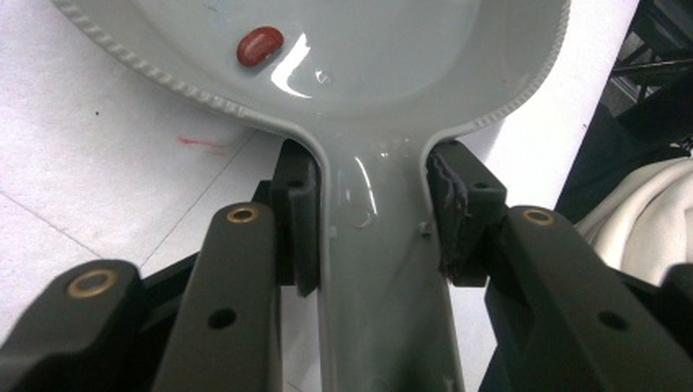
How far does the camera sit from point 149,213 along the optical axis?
99mm

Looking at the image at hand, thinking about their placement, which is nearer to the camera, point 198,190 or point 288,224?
point 288,224

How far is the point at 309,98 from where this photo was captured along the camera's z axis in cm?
10.7

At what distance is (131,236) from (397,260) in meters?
0.072

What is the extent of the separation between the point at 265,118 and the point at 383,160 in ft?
0.098

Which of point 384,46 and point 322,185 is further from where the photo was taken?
point 384,46

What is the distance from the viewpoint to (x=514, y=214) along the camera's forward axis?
0.238 feet

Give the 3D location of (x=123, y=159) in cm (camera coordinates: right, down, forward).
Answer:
(-6.3, -1.0, 9.9)

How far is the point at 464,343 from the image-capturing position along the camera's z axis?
4.71 inches

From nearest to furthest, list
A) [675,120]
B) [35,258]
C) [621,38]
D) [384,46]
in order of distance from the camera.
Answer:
[35,258] → [384,46] → [621,38] → [675,120]

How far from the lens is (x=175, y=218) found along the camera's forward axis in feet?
0.329

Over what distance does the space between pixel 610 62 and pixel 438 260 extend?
158 mm

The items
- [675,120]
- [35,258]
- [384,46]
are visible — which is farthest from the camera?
[675,120]

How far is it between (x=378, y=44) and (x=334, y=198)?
0.062 meters

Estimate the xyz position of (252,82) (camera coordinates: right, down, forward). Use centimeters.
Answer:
(-2.7, -3.3, 10.3)

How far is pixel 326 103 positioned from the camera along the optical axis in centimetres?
10.7

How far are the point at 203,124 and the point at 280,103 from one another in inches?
1.00

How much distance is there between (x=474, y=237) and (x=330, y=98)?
2.36 inches

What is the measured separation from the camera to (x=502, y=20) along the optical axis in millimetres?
121

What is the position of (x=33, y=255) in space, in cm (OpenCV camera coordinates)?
(-7.8, 1.5, 8.8)

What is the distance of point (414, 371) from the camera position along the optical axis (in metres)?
0.069

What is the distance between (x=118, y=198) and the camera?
9.7 cm

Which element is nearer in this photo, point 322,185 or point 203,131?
point 322,185
